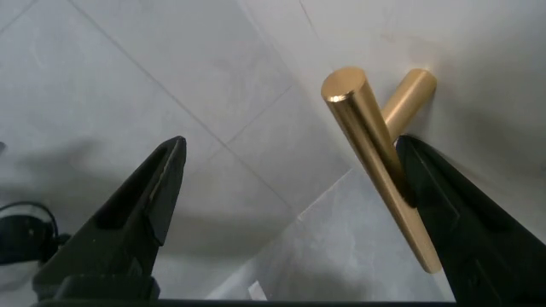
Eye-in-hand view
[INFO] farther target (the surface at (382, 281), the surface at (229, 77)): The surface at (382, 281)
[INFO] farther of the surface at (97, 54) and the surface at (269, 288): The surface at (269, 288)
[INFO] range to the surface at (282, 240): 88.1 centimetres
[INFO] depth to the surface at (153, 124): 56.8 centimetres
[INFO] the surface at (81, 50) observed depth: 45.8 centimetres
